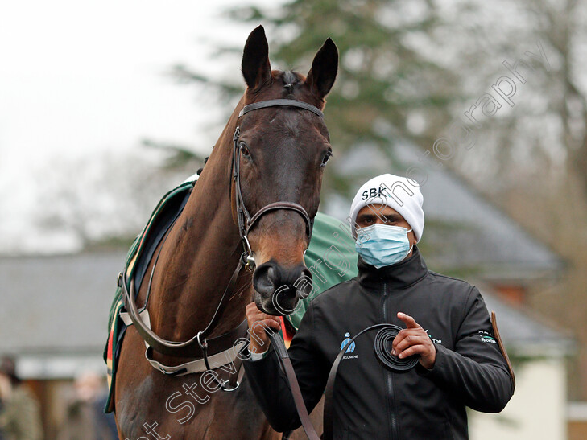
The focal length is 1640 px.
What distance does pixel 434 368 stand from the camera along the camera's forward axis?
5.00m

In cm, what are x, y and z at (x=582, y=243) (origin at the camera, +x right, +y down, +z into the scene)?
(1031, 83, 5846)

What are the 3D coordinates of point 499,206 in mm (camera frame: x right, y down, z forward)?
(6395, -425, 50815)

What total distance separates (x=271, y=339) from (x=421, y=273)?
55cm

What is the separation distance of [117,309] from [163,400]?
1192 millimetres

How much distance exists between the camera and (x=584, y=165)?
136 ft

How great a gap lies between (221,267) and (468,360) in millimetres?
1468

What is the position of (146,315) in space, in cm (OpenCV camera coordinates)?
(-62, 41, 694)

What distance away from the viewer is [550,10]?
1481 inches

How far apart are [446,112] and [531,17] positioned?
10.7 metres

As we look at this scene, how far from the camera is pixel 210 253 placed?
6.28m

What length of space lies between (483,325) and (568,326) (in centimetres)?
5411

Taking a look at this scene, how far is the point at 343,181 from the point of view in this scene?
25.6 metres

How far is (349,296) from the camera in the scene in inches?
223

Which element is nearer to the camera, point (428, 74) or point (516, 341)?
point (428, 74)

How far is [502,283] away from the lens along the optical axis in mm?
44561

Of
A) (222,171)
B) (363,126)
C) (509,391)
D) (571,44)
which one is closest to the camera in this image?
(509,391)

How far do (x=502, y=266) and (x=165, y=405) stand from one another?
125 ft

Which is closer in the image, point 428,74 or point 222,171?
point 222,171

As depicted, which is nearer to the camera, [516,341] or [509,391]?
[509,391]

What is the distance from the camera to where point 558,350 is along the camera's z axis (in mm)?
39846

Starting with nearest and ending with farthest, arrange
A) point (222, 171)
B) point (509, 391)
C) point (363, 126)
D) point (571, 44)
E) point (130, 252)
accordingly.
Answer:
1. point (509, 391)
2. point (222, 171)
3. point (130, 252)
4. point (363, 126)
5. point (571, 44)

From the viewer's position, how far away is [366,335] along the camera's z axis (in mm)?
5443
